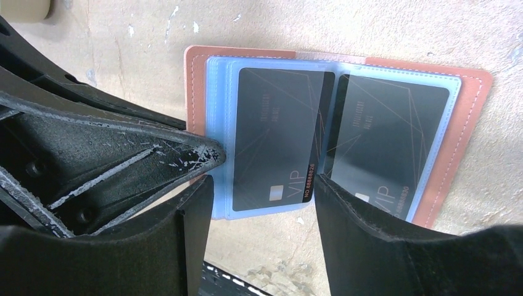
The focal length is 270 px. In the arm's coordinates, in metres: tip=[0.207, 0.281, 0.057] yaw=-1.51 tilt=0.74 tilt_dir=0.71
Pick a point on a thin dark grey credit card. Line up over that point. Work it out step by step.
Thin dark grey credit card: at (284, 95)
Where the gripper would land: (269, 175)
Error right in the picture ≈ 0.006 m
Error up in the picture ≈ 0.045 m
Picture right, in the arm's axes = (cos(yaw), sin(yaw)) = (cos(-1.51), sin(-1.51)) = (0.061, -0.998)
Picture up, in the arm's axes = (-sin(yaw), cos(yaw)) = (0.998, 0.061)
Move = error right × picture right + error up × picture up = 0.006 × (0.061, -0.998) + 0.045 × (0.998, 0.061) = (0.045, -0.003) m
New position = tip + move = (0.207, 0.281) + (0.045, -0.003) = (0.252, 0.278) m
Length of the move = √(0.045² + (-0.003)²) = 0.045 m
Lined up to begin with (within 0.02 m)? 0.045 ≥ 0.02, so no
